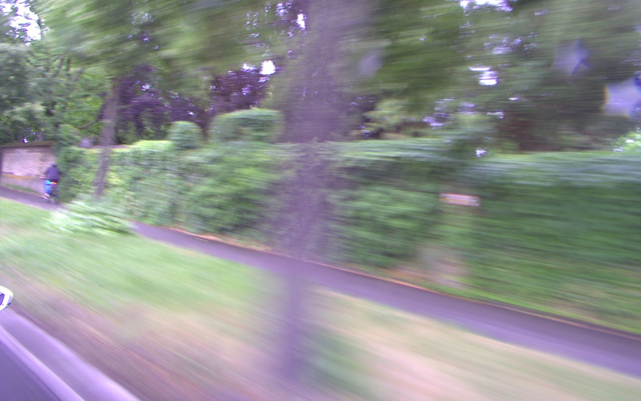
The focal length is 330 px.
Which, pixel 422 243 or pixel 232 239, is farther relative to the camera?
pixel 232 239

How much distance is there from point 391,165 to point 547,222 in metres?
3.01

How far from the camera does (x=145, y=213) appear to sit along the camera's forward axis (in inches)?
437

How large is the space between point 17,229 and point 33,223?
2.02ft

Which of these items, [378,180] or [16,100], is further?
[16,100]

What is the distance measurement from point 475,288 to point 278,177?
4.89 metres

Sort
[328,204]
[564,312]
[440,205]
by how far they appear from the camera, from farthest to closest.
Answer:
[440,205] → [564,312] → [328,204]

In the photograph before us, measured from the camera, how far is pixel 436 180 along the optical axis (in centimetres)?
663

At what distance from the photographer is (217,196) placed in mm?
9197

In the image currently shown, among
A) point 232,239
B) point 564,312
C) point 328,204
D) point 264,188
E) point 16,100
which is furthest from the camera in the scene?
point 16,100

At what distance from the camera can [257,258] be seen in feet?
24.3

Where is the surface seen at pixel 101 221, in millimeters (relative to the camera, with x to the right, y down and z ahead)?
(-4675, 252, 6984)

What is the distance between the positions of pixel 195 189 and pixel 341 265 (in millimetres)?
5557

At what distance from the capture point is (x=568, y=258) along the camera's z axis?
544 centimetres

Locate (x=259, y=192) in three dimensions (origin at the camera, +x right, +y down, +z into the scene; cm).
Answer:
(-158, -41, 833)

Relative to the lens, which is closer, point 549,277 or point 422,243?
point 549,277

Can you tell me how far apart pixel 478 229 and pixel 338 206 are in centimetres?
279

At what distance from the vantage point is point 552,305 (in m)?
5.56

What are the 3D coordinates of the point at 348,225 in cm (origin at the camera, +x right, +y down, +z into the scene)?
(60, 34, 748)

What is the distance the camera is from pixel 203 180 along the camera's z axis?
10.3 meters

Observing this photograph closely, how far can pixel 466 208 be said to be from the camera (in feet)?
20.4

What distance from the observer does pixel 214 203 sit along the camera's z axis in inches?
355

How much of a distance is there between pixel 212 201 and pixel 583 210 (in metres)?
8.10
